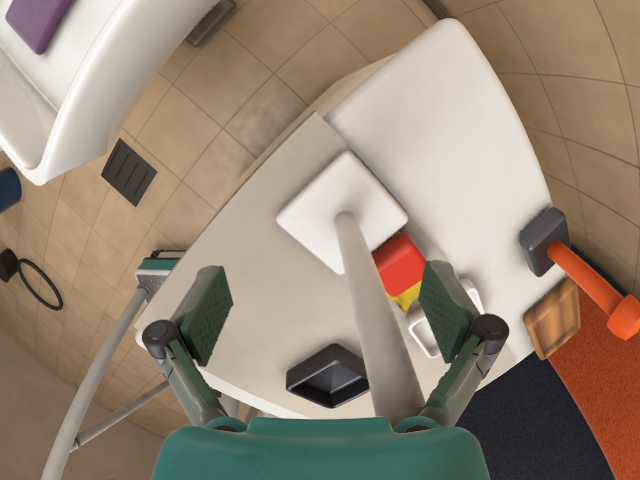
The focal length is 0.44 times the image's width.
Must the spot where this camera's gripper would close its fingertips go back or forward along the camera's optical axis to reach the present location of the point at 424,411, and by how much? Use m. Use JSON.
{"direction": "back", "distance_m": 0.067}

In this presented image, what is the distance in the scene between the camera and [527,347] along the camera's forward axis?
0.444m

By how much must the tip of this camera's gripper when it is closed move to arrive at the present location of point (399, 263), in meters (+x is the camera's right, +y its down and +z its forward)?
(0.075, 0.002, 0.131)

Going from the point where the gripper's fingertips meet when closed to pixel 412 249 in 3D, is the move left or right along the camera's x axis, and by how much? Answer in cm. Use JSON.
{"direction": "right", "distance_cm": 8.7}

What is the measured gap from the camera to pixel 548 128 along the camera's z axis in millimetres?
783

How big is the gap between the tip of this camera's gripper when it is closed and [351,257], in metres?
0.059

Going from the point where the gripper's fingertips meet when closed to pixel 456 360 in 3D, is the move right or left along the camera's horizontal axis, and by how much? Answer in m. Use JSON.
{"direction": "right", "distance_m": 0.040}

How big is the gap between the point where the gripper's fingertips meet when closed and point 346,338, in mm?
255

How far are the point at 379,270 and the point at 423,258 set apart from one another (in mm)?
48

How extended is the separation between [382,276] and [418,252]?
4.3 cm

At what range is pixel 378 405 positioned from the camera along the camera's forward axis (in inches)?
3.88

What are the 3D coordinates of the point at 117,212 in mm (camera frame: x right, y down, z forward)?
(-1019, -138, 1149)

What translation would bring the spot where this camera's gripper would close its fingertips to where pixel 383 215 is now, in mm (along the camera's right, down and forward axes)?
(58, -45, 126)

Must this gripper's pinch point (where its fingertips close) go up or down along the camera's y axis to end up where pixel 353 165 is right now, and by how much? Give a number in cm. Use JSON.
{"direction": "up", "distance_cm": 8.6}

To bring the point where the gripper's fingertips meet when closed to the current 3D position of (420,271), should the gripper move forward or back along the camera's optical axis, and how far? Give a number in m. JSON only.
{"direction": "forward", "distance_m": 0.139}

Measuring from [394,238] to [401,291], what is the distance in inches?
2.30

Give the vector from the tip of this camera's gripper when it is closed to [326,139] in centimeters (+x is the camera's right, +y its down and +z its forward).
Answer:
(0.4, -11.0, 10.2)

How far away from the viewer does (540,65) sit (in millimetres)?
575

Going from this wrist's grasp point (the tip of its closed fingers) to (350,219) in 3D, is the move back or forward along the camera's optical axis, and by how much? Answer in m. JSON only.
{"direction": "forward", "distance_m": 0.104}

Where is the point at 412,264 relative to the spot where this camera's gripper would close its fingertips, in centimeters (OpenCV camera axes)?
(9.0, 0.3, 13.3)
